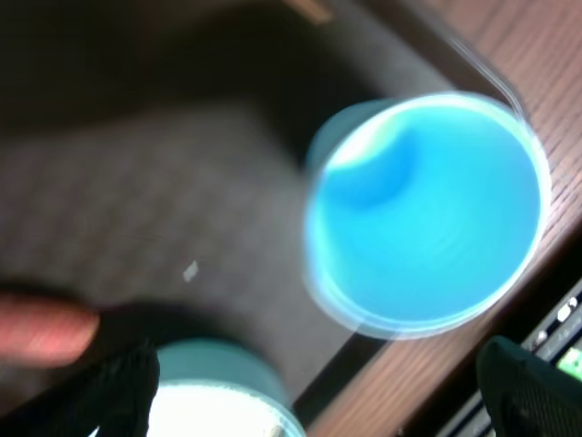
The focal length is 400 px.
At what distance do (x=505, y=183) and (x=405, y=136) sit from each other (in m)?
0.064

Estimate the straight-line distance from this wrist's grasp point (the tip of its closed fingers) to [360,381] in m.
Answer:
0.170

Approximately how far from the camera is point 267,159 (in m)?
0.189

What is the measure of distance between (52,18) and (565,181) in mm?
255

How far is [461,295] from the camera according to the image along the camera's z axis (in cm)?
12.9

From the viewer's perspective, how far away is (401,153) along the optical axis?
0.184m

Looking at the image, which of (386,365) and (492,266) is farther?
(386,365)

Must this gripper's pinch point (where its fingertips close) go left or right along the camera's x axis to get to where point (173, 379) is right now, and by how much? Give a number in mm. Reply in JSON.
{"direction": "left", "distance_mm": 62}

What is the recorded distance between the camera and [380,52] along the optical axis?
17.4 cm

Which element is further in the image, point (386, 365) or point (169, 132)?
point (386, 365)

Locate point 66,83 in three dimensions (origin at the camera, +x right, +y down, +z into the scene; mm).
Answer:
(-95, -57, 173)

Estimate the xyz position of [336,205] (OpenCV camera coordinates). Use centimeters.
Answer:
(2.2, -0.6, 18.7)

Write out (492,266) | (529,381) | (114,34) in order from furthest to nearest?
(114,34), (492,266), (529,381)

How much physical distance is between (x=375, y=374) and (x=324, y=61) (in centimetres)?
18.6

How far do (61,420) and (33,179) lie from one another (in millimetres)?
156

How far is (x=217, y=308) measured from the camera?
0.718ft

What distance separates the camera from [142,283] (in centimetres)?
21.0

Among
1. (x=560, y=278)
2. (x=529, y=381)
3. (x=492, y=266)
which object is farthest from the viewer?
(x=560, y=278)

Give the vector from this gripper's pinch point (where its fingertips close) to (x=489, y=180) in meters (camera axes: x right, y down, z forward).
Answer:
(0.062, -0.047, 0.036)

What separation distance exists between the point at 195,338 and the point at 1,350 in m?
0.088

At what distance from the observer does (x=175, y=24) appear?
16.6 cm

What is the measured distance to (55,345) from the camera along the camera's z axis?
0.634 feet

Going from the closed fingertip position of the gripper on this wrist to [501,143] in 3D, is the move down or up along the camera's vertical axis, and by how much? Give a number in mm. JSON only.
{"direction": "up", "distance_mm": 58}

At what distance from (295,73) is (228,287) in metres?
0.114

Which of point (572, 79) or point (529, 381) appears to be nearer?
point (529, 381)

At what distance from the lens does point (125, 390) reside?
0.271 ft

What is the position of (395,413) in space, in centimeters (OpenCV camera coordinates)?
(7.1, 13.1, 25.9)
